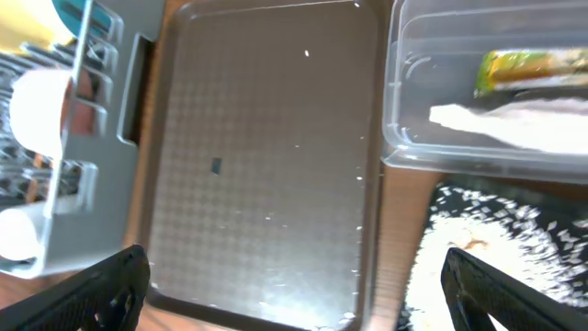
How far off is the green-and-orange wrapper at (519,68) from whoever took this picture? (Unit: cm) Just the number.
26.8

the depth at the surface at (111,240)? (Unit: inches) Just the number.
15.5

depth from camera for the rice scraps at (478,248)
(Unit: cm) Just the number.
28.2

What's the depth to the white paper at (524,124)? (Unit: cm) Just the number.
25.9

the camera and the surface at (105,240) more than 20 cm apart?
Yes

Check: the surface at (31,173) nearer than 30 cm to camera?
No

